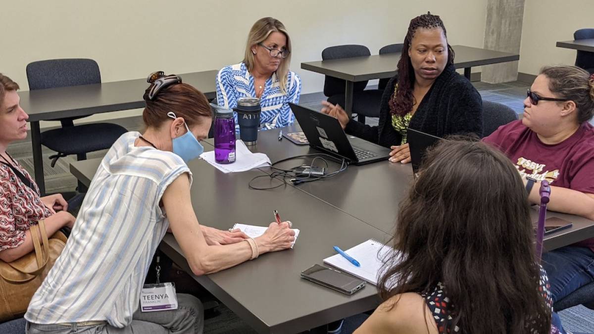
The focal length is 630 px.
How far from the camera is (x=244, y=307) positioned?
1.58 meters

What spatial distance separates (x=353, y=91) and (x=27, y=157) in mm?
2761

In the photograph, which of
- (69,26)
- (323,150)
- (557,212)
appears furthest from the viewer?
(69,26)

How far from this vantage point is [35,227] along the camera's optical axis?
2.15 metres

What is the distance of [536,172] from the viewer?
92.0 inches

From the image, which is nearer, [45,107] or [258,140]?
[258,140]

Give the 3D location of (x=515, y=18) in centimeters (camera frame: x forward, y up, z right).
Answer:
(825, 195, 286)

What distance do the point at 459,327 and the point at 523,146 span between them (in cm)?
137

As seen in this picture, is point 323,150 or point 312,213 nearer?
point 312,213

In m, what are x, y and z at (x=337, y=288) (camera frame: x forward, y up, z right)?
(1.65, -0.32, 0.11)

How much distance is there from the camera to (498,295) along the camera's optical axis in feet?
4.07

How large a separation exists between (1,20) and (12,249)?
13.3 feet

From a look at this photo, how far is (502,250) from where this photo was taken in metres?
1.25

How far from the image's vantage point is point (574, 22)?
7.76 m

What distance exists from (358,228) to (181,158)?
24.1 inches

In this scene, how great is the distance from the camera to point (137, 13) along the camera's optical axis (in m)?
6.07

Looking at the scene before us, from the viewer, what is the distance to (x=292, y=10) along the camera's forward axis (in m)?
6.93

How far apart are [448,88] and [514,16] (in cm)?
600

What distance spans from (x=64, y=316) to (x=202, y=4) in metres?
5.07

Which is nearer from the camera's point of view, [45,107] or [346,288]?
[346,288]

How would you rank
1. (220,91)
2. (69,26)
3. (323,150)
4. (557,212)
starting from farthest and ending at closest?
(69,26), (220,91), (323,150), (557,212)

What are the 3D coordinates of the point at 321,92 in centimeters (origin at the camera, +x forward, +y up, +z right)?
(738, 87, 29)

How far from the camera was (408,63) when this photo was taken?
9.91 ft
